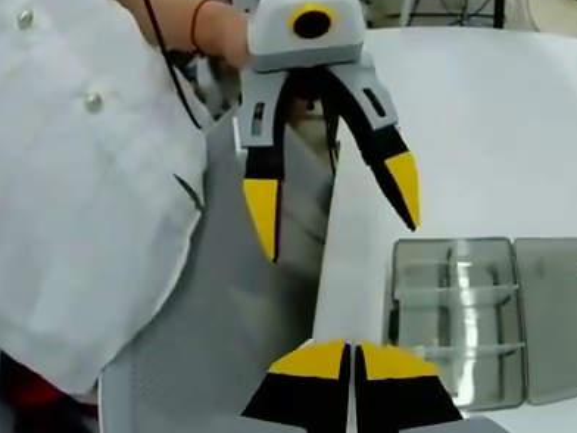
**What's the range from the camera to point column 237, row 139? A rough figure will do.**
About 0.19 m from the camera.

**Depth estimate for point column 236, row 345, please. A rough figure will do.**
Depth: 0.27 m.

**At what distance from the camera does point column 542, row 177 appear? A rough figure will do.**
Looks like 0.30 m.

**Would point column 330, row 234 be farther from the viewpoint than point column 281, row 326?**
yes

